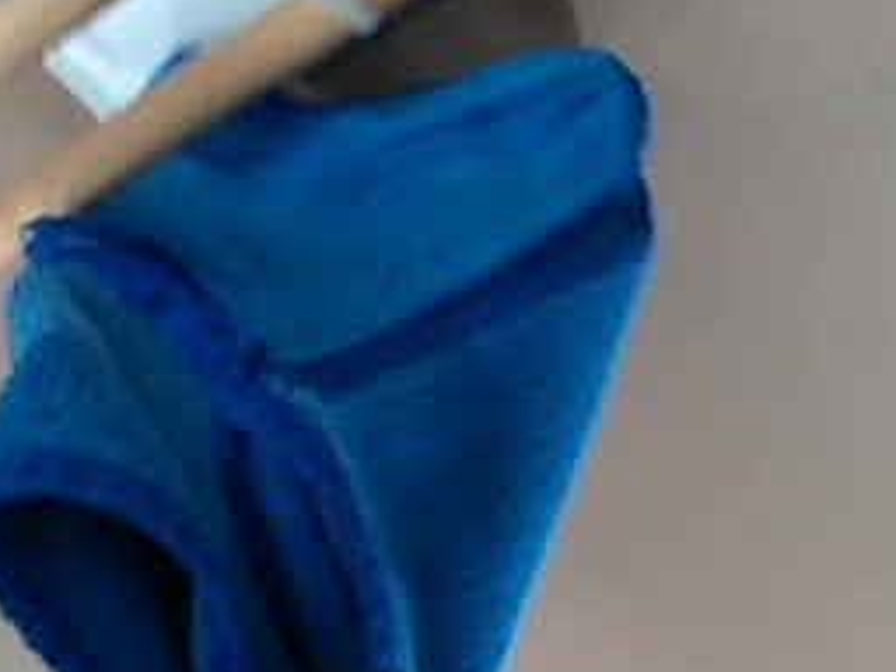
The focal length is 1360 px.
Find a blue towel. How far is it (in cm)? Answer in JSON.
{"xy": [281, 442], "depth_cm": 16.1}
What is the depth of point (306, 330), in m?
0.218
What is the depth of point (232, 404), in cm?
16.4
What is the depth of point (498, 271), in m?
0.245
